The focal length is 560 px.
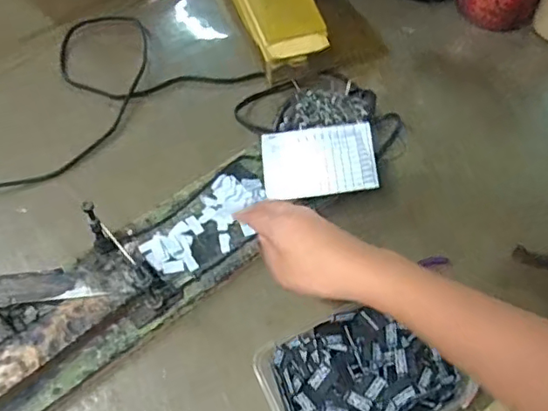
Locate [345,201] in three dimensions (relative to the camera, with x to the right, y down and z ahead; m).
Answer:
(0.078, -0.005, 0.613)

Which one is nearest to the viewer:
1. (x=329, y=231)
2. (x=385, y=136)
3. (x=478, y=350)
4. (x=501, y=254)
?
(x=478, y=350)

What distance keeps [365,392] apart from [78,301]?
0.262 meters

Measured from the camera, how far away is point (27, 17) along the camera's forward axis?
780 mm

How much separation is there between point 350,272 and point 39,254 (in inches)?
13.35

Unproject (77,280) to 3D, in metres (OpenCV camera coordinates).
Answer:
(-0.176, 0.067, 0.516)

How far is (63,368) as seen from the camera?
503mm

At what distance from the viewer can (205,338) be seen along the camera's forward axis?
1.715 feet

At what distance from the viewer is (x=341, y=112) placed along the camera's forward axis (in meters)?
0.530

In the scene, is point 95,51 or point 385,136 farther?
point 95,51

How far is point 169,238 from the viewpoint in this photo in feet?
1.855

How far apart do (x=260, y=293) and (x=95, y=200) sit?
0.211m

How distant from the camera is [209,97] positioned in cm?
67.2

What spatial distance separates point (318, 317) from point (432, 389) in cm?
11.7

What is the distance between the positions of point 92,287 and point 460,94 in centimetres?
50.1

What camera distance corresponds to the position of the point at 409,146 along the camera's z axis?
642 mm

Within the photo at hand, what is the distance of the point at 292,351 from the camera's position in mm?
492

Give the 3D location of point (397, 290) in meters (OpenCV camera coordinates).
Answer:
(0.088, 0.060, 0.395)

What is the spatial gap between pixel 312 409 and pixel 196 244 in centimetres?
19.7

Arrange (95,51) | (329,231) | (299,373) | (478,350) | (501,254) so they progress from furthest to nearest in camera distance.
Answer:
1. (95,51)
2. (501,254)
3. (299,373)
4. (329,231)
5. (478,350)

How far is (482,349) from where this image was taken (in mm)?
359

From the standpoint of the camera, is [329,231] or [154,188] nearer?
[329,231]
